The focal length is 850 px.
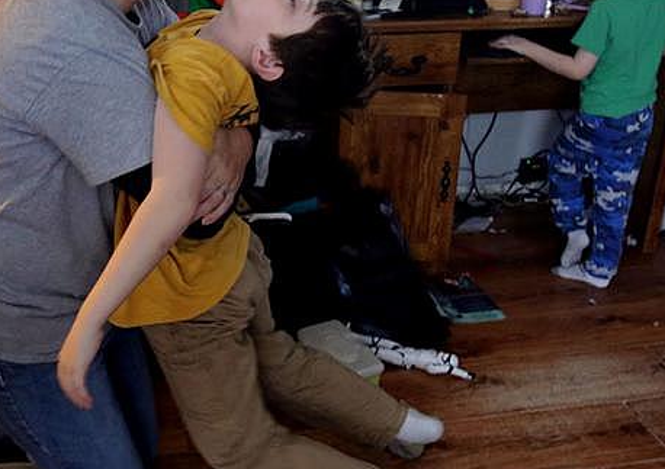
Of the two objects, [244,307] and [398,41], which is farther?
[398,41]

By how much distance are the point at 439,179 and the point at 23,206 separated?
1.48 metres

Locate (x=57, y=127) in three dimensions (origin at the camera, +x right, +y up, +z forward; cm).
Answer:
(-37, 14, 113)

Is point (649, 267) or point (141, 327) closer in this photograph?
point (141, 327)

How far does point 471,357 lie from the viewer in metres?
2.27

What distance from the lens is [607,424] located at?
6.70ft

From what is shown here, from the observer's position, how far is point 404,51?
240cm

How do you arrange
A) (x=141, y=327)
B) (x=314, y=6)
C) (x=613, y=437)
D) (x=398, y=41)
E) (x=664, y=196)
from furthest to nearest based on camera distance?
(x=664, y=196) > (x=398, y=41) > (x=613, y=437) > (x=141, y=327) > (x=314, y=6)

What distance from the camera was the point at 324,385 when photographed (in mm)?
1712

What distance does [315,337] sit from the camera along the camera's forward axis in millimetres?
2171

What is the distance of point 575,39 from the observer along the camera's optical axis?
2.39m

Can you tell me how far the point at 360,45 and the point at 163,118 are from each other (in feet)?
1.24

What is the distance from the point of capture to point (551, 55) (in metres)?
2.41

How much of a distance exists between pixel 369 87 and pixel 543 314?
1305 millimetres

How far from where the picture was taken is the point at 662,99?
2.72 m

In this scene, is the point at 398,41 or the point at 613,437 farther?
the point at 398,41

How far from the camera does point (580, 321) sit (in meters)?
2.46

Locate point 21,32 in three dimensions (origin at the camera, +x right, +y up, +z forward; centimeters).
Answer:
(-42, 27, 112)

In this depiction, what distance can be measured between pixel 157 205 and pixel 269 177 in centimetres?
131

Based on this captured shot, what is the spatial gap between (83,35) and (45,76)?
7 centimetres

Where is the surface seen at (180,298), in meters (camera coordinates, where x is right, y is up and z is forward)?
(-0.25, -0.10, 1.40)

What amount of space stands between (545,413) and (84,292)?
1.19m

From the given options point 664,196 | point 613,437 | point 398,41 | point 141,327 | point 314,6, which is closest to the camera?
point 314,6
